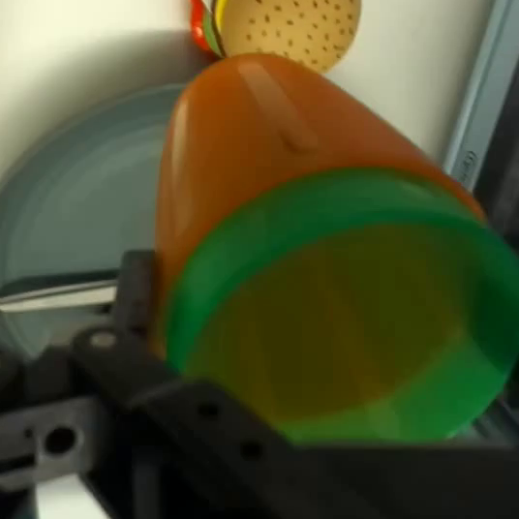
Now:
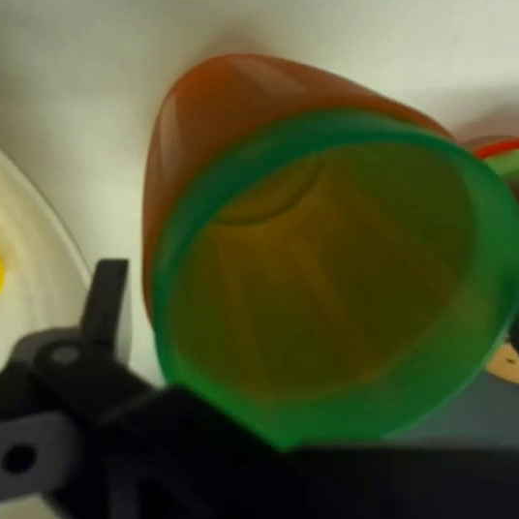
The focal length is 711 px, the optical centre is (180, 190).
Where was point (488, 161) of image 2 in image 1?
out of view
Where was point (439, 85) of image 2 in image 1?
out of view
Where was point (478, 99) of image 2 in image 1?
out of view
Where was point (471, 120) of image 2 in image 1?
out of view
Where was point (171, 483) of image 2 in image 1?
on the gripper
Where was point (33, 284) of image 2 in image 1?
out of view
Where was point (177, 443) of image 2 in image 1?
on the gripper
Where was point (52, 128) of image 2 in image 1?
out of view
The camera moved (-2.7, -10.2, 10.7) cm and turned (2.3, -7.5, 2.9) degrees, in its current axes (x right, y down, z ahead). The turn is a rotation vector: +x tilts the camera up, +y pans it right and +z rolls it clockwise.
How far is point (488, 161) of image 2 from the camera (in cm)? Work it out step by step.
Same point in image 1: out of view, so can't triangulate
Depth by eye ~ 22.4 cm
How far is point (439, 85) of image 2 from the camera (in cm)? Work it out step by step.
Same point in image 1: out of view, so can't triangulate
Depth by eye ~ 22.7 cm
